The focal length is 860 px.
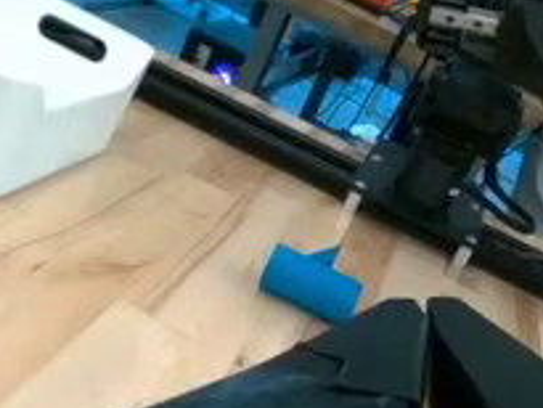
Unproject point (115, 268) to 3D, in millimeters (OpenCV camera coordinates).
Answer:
(-87, 37, 498)

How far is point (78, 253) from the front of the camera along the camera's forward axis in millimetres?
497

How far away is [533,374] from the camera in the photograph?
8.0cm

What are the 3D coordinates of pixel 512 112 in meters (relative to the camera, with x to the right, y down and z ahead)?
(0.202, -0.076, 0.703)

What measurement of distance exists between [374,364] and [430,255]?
0.655 meters

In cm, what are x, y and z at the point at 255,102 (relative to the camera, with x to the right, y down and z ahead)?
(-1.4, -10.5, 89.2)

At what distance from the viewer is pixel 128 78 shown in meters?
0.618

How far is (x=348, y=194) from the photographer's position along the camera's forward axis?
0.763 metres

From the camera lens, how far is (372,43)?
1999 millimetres

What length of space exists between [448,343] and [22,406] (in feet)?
1.011

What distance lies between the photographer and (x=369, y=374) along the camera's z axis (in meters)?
0.080

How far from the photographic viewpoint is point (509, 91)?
0.705 m

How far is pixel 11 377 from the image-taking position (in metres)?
0.378

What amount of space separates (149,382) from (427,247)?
0.384 m

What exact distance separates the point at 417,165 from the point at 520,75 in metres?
0.185

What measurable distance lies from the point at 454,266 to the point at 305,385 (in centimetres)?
66.2

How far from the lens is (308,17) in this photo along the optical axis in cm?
203.2

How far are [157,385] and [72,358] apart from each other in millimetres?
41
